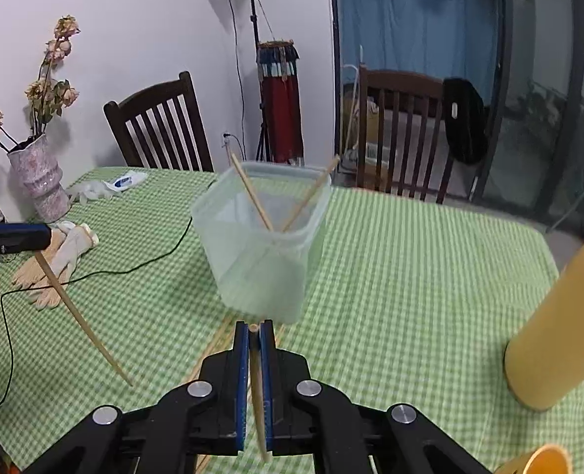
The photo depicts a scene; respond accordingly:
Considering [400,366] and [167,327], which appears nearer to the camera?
[400,366]

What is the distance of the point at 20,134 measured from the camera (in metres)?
0.58

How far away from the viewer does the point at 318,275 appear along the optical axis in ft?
1.63

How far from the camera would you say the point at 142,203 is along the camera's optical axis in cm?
68.7

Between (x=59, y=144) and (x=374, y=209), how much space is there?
0.95 m

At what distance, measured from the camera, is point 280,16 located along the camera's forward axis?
1429mm

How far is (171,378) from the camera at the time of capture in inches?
13.95

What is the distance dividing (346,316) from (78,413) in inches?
16.35

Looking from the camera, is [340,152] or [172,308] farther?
[340,152]

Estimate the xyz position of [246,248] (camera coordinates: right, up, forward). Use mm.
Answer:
(-53, -14, 347)

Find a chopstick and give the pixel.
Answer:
[82,321]

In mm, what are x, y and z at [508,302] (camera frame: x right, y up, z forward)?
(385, -107, 428)

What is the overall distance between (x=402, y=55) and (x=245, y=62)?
1808mm

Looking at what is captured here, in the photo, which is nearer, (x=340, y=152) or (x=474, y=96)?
(x=474, y=96)

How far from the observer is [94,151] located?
887 millimetres

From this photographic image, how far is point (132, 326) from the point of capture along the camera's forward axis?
16.33 inches

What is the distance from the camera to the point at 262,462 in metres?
0.27

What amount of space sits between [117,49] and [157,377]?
1127mm
